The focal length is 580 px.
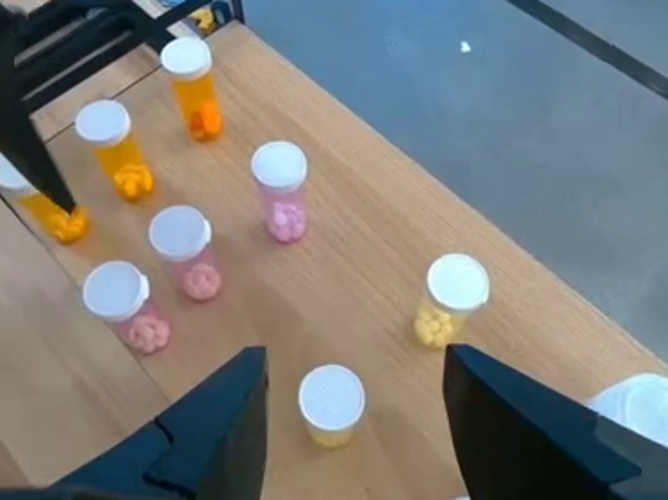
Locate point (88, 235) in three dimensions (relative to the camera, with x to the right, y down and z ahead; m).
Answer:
(-0.143, -0.008, 0.330)

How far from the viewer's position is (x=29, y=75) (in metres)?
0.565

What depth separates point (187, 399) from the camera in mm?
80

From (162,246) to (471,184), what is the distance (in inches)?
54.54

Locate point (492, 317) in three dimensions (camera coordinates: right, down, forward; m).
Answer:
(0.084, 0.036, 0.309)

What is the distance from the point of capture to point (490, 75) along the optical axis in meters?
1.736

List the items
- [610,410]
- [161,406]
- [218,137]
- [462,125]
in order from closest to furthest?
[610,410], [218,137], [161,406], [462,125]

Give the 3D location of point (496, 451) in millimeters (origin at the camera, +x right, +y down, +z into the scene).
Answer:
(23, 29, 83)

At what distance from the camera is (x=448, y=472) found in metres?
0.273

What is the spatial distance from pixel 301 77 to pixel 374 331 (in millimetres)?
183

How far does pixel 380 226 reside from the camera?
1.098ft

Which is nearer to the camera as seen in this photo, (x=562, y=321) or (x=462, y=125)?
(x=562, y=321)

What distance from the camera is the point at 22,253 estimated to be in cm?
48.8

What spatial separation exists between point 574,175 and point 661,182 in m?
0.230

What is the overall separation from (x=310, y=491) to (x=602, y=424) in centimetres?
22.0

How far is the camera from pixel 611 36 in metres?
1.815

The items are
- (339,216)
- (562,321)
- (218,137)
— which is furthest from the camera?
(218,137)

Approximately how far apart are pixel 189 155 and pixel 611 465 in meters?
0.328

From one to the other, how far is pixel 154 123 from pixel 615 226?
141.1cm

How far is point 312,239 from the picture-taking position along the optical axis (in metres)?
0.330

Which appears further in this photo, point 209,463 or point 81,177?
point 81,177

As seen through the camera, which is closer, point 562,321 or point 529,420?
point 529,420

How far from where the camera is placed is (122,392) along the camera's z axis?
1.427 ft
